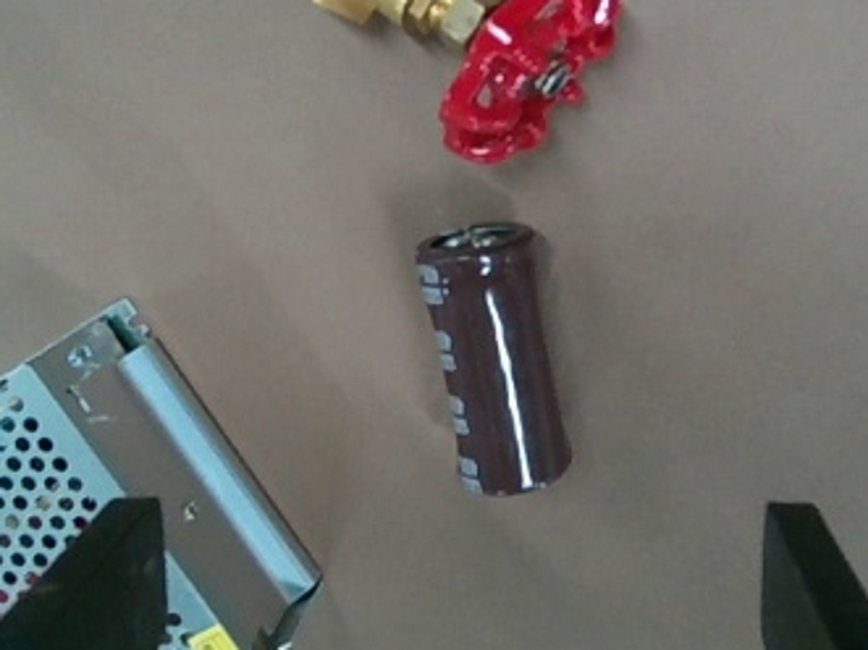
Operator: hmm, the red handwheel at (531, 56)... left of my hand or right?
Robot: Right.
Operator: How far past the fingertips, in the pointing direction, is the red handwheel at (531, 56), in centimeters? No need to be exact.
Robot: Approximately 5 cm.
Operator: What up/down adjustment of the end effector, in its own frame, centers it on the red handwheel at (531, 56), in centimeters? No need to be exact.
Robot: Up by 8 cm.
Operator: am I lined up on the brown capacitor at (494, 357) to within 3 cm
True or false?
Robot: True.
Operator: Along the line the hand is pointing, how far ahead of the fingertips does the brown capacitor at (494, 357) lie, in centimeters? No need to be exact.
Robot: Approximately 8 cm.
